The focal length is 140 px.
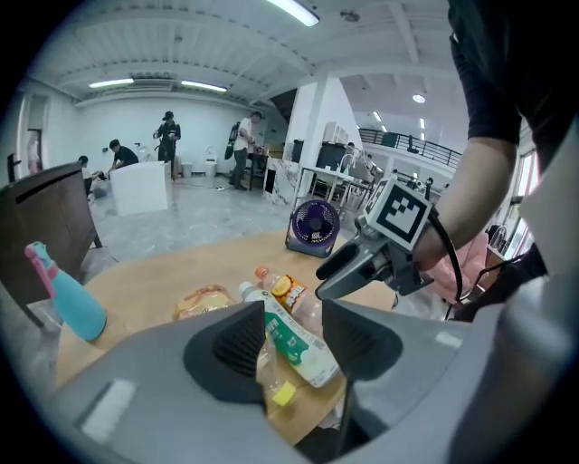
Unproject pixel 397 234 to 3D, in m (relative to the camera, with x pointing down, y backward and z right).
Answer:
(0.001, -0.135, 0.125)

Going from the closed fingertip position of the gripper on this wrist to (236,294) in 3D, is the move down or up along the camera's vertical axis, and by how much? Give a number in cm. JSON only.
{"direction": "down", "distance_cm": 7.9}

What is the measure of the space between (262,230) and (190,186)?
2404mm

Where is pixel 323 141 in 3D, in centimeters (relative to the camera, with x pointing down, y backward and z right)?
(-168.1, -218.1, 59.8)

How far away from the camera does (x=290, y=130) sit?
263.4cm

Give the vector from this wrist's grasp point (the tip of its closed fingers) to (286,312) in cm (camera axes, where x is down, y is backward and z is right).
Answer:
(7.9, -10.1, -1.5)

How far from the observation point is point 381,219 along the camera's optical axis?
0.141m

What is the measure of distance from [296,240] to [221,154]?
5072mm

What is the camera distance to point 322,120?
1.970 meters

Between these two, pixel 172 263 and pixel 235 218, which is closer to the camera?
pixel 172 263

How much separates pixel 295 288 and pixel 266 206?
7.004 ft

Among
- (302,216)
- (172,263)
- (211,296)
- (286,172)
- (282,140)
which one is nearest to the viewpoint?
(211,296)

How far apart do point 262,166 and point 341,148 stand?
2013mm

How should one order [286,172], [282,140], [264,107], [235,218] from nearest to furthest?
[235,218]
[286,172]
[264,107]
[282,140]

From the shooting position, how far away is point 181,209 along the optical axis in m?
1.501

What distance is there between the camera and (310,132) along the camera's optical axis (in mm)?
2041

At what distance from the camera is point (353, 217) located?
6.594 feet

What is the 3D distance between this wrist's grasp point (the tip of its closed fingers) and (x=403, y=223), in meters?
0.142

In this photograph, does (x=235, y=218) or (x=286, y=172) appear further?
(x=286, y=172)

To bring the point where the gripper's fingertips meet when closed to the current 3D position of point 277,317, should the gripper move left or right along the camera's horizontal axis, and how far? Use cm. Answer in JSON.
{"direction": "left", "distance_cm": 2.9}

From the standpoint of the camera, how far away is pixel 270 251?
1.434 ft

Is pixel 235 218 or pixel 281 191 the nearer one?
pixel 235 218

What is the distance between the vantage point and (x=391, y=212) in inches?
5.36

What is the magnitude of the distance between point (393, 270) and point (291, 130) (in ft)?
11.268

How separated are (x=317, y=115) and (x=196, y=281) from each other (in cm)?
273.2

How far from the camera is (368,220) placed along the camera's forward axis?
0.151 m

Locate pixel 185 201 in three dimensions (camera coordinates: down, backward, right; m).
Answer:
(-0.490, -1.747, -1.612)
